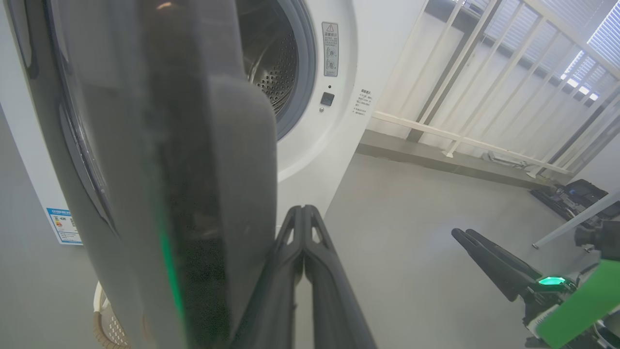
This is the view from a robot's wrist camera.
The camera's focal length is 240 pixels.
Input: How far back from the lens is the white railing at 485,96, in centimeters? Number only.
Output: 134
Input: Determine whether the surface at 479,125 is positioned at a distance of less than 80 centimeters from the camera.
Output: nope
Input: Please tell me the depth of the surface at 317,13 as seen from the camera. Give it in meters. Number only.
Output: 0.35
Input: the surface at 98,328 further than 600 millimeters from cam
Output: nope
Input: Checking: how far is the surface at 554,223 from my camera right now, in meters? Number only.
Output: 1.48
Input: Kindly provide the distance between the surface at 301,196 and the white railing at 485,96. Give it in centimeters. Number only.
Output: 137
